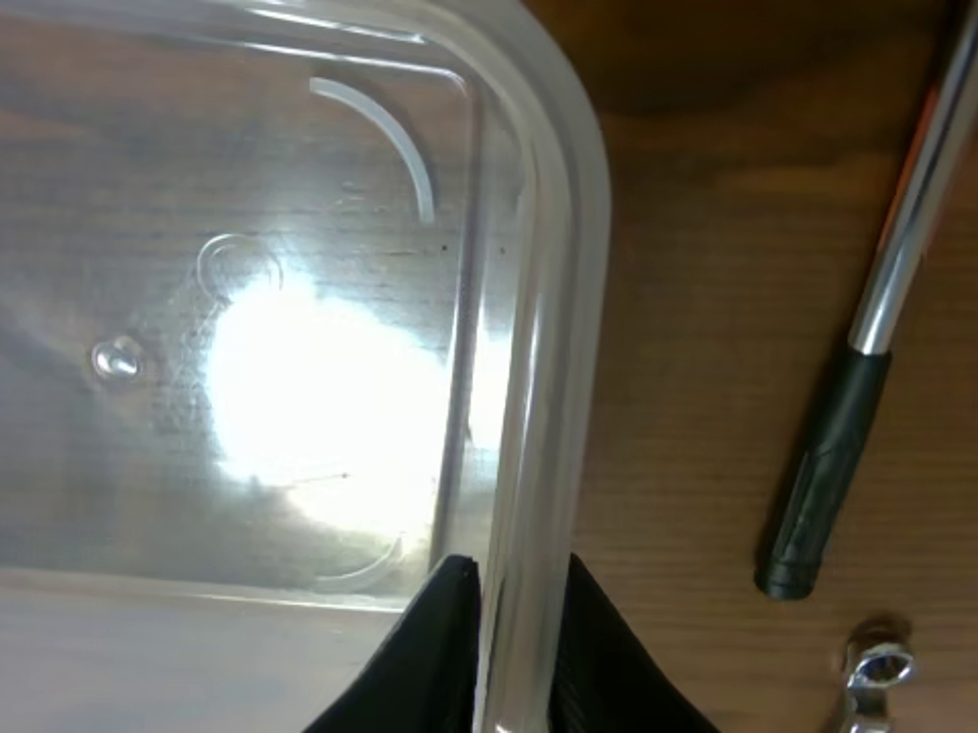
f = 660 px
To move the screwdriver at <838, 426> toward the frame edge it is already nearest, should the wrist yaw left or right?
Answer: Left
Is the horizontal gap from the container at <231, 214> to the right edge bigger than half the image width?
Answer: Yes
